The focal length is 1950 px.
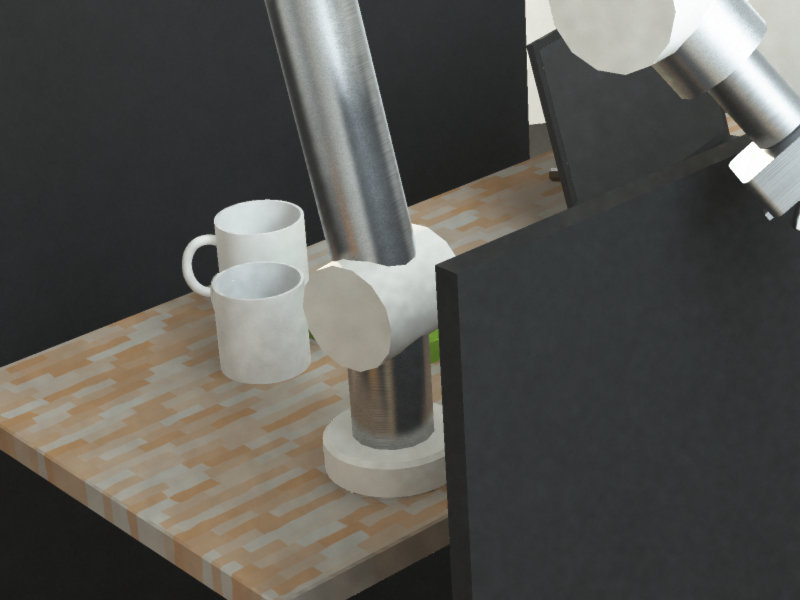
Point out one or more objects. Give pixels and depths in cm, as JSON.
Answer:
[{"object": "mug", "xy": [261, 324], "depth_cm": 180.5}]

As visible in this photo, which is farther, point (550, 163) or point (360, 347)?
point (550, 163)

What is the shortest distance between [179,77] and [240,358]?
57.7 centimetres

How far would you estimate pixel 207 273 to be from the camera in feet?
7.910

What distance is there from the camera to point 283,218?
198.7 centimetres

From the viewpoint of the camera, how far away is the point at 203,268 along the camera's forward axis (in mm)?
2404

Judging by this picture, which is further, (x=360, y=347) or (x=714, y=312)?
(x=360, y=347)

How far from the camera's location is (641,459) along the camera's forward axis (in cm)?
135.8

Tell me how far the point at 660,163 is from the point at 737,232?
84.1 centimetres

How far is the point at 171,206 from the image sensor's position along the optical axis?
2.343 meters

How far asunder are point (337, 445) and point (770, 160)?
541 mm

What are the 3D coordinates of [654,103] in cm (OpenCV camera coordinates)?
(28.5, -22.0, 218.1)

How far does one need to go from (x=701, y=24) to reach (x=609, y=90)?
0.902 meters

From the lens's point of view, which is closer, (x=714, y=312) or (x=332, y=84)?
(x=714, y=312)

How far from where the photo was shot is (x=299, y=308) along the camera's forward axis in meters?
1.824

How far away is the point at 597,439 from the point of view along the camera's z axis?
1.318 meters

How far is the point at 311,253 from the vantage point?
6.886 ft

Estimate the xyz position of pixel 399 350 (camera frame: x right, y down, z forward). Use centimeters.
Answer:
(0.0, 4.1, 158.8)
